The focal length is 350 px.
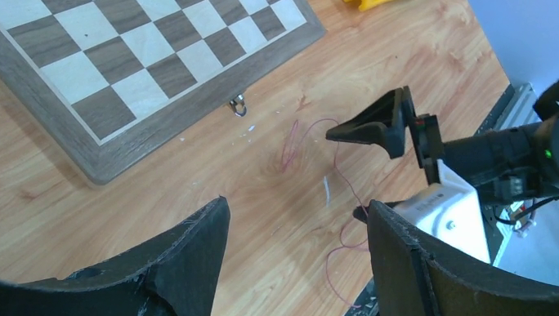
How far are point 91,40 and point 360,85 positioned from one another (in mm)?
304

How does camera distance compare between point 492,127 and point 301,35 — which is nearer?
point 301,35

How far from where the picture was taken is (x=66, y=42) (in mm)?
259

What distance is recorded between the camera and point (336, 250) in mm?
371

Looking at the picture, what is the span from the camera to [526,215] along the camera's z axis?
59.0 centimetres

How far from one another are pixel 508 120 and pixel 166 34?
2.104 ft

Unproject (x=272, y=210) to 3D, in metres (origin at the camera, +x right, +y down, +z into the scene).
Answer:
(-0.006, 0.051, 0.342)

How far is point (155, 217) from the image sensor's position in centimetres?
28.6

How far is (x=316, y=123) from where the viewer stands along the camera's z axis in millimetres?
397

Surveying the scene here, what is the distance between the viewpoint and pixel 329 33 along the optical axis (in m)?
0.44

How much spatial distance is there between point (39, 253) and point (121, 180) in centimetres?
7.1

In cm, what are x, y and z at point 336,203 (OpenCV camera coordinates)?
(6.3, 5.0, 38.5)

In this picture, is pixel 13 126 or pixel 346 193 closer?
pixel 13 126

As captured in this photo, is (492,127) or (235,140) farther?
(492,127)

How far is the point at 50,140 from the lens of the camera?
0.859 ft

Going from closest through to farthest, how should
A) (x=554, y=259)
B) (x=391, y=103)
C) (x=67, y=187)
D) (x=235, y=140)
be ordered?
(x=67, y=187) < (x=391, y=103) < (x=235, y=140) < (x=554, y=259)

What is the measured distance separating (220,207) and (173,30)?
22.5 centimetres

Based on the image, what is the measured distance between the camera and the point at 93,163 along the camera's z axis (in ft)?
0.82

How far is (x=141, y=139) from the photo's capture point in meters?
0.27

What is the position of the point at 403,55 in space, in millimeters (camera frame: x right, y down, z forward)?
(184, -151, 516)

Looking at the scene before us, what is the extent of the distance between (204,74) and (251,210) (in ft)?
0.42

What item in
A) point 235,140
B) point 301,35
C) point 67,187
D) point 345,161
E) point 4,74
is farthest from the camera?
point 345,161

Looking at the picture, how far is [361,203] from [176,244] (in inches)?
13.20
